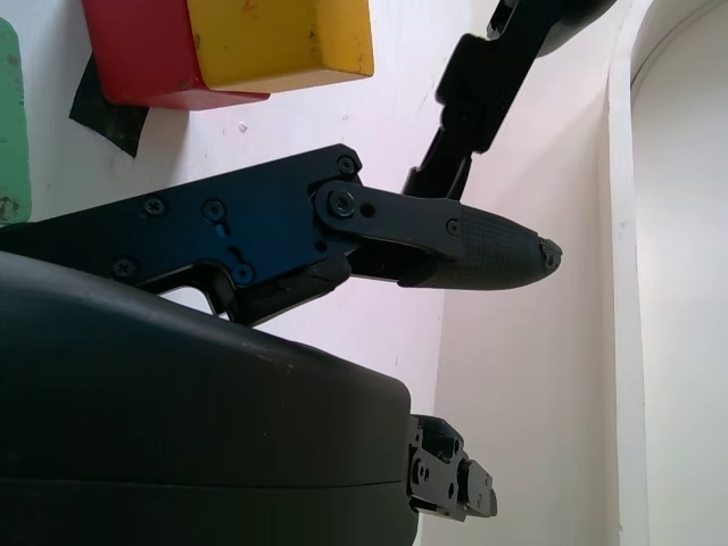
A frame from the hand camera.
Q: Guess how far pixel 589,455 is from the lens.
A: 16.8 inches
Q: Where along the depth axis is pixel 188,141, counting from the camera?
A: 8.3 inches
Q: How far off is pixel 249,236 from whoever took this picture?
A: 3.2 inches
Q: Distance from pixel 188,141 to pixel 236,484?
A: 7.5 inches
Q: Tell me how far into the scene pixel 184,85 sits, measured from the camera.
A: 6.2 inches
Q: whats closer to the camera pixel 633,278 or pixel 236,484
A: pixel 236,484
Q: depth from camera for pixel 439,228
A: 3.8 inches
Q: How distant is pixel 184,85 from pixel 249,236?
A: 4.2 inches
